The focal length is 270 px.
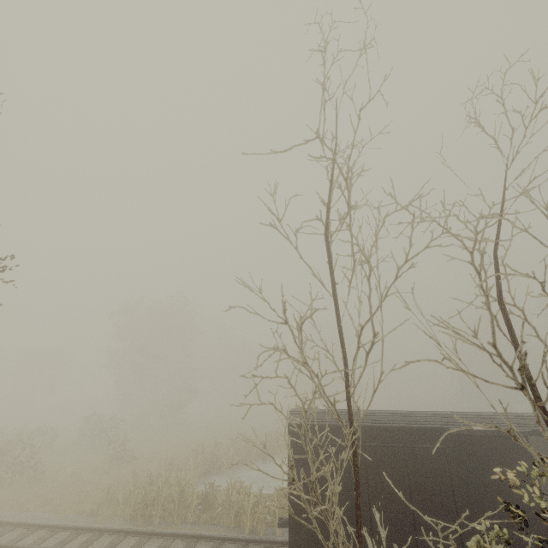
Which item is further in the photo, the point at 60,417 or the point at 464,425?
the point at 60,417

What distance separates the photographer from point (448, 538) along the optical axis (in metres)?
8.45

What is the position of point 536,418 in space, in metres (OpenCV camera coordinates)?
(2.67, 1.47, 2.79)

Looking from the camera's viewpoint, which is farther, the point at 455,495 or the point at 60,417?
the point at 60,417

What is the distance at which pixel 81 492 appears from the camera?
1697cm

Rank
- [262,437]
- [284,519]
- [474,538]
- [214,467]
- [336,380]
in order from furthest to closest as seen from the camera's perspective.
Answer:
1. [336,380]
2. [262,437]
3. [214,467]
4. [284,519]
5. [474,538]

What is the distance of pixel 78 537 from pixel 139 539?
107 inches

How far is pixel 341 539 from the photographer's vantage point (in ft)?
14.9

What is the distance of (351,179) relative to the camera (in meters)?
4.84

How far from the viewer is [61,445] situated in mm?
26703

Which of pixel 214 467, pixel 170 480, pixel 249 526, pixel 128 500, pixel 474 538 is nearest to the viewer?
pixel 474 538

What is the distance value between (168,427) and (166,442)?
6564mm

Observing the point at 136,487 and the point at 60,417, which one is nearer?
the point at 136,487

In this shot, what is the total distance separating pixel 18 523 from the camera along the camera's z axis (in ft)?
39.6

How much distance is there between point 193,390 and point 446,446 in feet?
108

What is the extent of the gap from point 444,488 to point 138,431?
33994 millimetres
